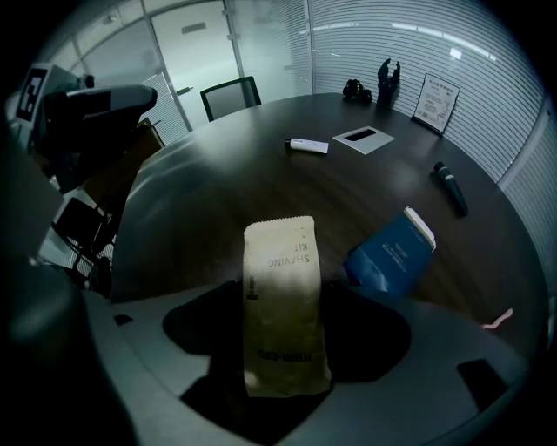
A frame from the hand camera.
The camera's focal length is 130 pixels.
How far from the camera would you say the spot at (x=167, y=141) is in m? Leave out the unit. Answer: 1.304
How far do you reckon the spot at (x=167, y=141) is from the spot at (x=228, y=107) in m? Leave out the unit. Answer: 1.210
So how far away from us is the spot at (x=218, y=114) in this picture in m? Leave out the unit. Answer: 0.851
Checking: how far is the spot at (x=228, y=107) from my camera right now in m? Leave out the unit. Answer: 0.846
